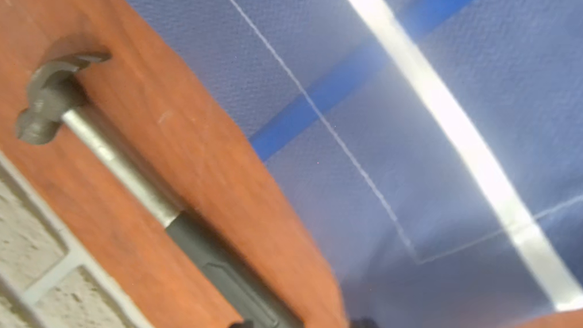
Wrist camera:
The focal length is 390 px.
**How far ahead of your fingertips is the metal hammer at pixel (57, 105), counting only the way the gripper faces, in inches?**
~4 in.

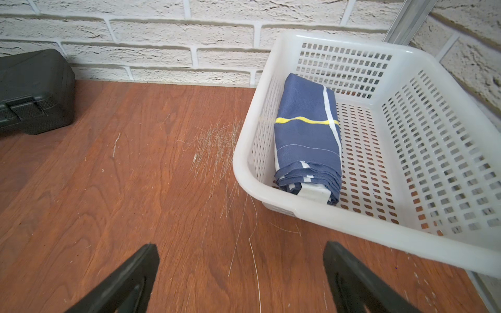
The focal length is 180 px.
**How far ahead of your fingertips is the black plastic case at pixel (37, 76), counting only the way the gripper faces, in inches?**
~10 in.

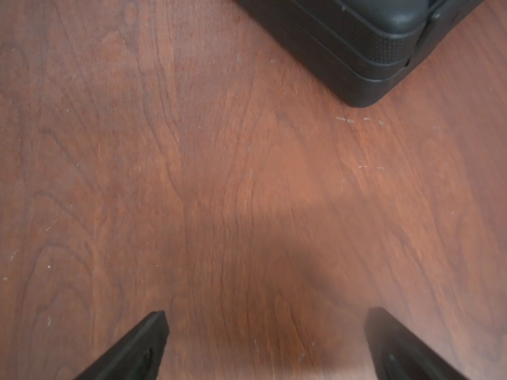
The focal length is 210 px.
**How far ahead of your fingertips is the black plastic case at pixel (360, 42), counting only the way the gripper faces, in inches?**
~3 in.

